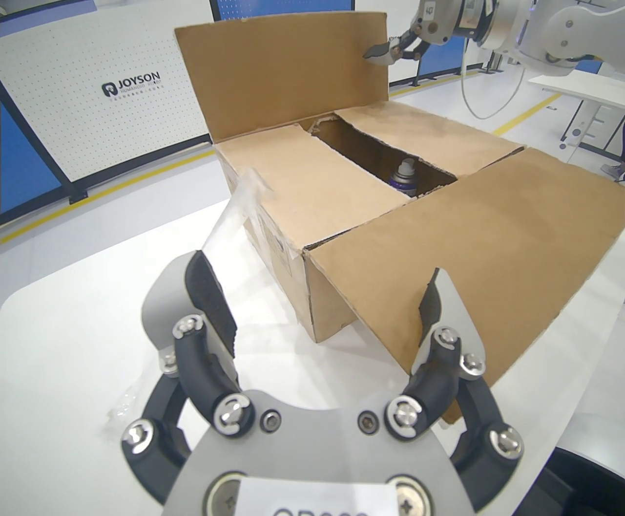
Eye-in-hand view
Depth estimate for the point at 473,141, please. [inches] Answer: It's roughly 10.8 in from the lens.
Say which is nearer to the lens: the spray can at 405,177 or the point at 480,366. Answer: the point at 480,366
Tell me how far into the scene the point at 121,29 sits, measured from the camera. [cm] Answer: That's 134.0 cm.
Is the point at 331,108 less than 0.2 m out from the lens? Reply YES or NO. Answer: NO
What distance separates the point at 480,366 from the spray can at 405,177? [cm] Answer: roughly 29.7 cm
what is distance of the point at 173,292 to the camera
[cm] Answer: Somewhere near 8.3 cm.
